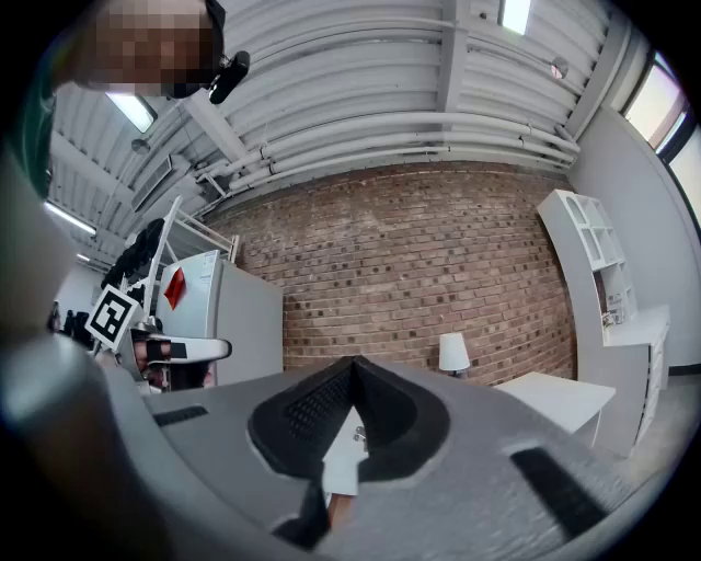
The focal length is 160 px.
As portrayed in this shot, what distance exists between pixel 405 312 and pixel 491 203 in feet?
3.810

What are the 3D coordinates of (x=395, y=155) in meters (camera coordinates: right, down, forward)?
(0.431, -1.151, 1.352)

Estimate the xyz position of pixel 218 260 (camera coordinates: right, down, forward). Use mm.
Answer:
(-529, -60, 557)

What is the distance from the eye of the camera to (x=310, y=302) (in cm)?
107.3

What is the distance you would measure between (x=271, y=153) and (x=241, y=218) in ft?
2.387

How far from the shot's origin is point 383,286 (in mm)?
1020

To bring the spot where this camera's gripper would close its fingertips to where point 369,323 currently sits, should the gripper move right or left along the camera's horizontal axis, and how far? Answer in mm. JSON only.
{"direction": "right", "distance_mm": 120}

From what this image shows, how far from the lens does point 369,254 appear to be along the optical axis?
1100 mm

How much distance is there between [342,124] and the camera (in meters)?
0.974

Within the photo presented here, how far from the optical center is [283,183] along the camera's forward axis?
4.898 ft

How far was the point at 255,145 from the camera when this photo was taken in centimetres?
129.0

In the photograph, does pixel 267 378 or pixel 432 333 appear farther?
pixel 432 333

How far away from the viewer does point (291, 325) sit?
104.8 cm

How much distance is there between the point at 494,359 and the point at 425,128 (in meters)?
1.846

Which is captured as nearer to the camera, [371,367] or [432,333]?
[371,367]

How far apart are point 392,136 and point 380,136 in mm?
96

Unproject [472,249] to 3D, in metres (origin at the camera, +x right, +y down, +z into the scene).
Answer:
(0.836, -0.178, 0.981)

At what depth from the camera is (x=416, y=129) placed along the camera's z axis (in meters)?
1.101

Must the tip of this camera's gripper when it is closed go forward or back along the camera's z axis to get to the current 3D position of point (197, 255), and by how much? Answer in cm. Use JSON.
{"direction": "forward", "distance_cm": 45.6}

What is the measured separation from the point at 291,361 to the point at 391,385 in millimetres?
1117

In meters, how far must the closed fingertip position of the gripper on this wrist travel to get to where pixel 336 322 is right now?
0.934

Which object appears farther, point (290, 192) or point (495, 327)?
point (290, 192)

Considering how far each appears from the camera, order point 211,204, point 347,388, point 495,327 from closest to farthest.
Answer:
point 347,388, point 495,327, point 211,204

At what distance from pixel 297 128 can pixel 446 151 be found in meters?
1.370

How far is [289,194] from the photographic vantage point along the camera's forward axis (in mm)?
1428

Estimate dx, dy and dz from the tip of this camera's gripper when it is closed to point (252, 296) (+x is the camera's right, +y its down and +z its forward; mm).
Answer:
(-488, 54, 651)

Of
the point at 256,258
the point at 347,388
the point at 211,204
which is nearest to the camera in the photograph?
the point at 347,388
